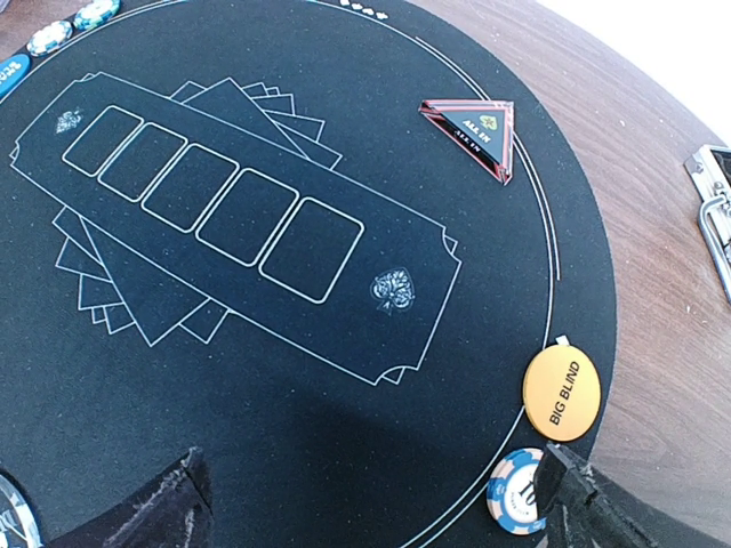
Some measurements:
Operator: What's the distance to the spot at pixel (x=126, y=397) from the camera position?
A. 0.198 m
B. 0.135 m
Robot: B
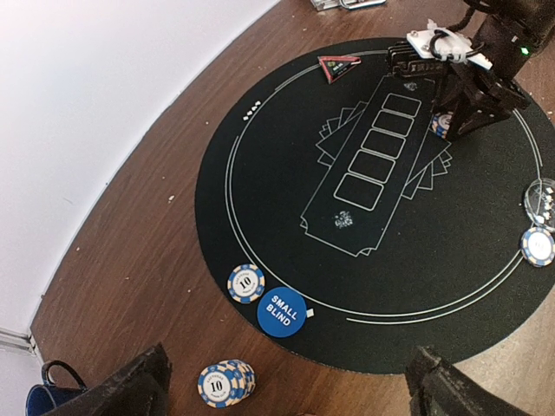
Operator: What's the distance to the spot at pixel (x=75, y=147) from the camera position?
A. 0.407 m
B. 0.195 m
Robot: A
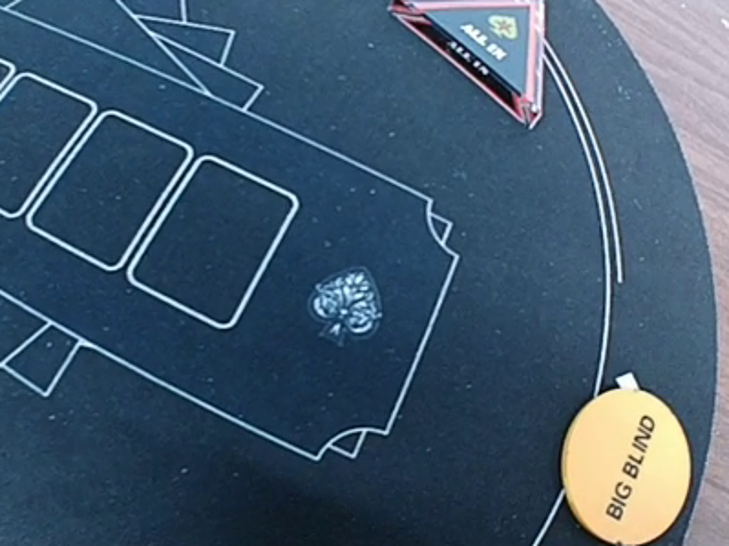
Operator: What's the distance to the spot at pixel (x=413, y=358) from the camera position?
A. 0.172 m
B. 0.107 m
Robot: A
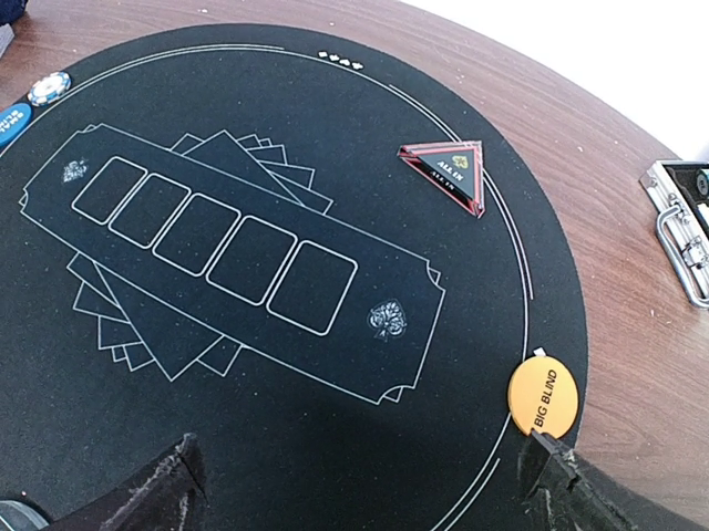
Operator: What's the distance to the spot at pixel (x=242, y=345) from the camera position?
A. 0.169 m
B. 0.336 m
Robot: A
